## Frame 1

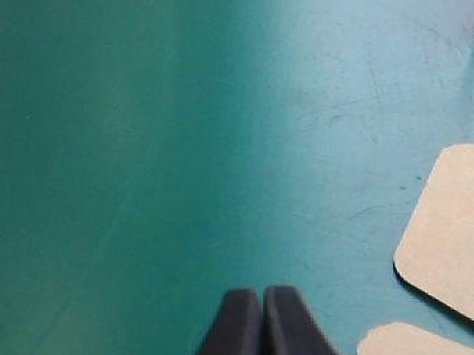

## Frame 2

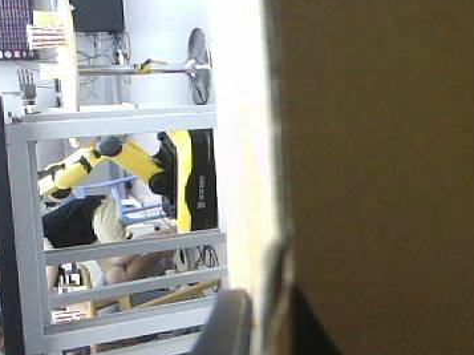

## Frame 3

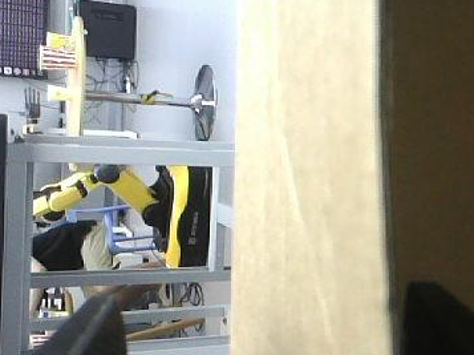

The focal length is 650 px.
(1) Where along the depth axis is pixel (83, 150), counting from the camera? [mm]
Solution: 1276 mm
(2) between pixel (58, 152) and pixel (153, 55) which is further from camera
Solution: pixel (153, 55)
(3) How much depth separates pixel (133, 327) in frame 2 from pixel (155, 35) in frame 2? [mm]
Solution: 2258 mm
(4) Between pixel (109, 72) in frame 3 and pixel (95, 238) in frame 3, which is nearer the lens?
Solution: pixel (95, 238) in frame 3
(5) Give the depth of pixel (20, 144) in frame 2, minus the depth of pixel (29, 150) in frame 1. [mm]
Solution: 728 mm
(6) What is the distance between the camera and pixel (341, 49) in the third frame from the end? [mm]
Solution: 518 mm
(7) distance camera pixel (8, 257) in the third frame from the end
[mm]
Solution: 375 mm
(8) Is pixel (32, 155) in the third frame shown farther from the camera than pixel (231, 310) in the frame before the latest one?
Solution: yes
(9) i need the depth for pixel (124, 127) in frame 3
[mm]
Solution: 3539 mm
